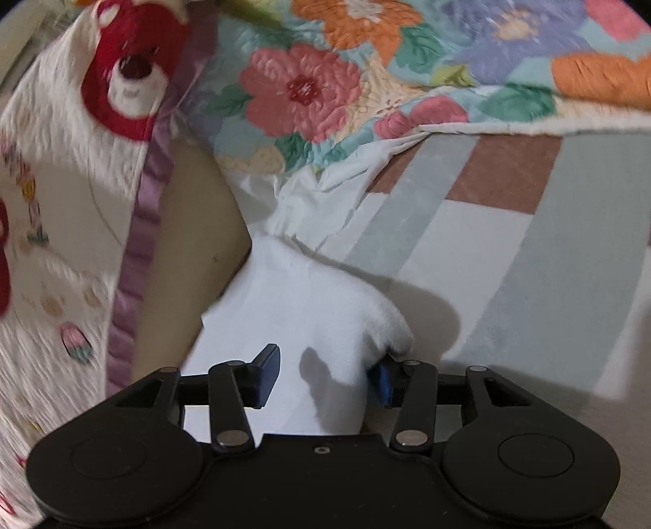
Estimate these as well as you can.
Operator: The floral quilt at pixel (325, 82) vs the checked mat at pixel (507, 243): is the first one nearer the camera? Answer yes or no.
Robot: No
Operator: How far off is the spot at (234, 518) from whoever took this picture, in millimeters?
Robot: About 36 mm
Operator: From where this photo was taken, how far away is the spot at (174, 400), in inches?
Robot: About 2.9 in
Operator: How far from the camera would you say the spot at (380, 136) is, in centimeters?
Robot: About 25.0 cm
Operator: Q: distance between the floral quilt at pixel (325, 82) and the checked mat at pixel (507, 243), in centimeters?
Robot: About 33.4 cm
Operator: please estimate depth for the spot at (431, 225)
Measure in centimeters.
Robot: About 17.6 cm
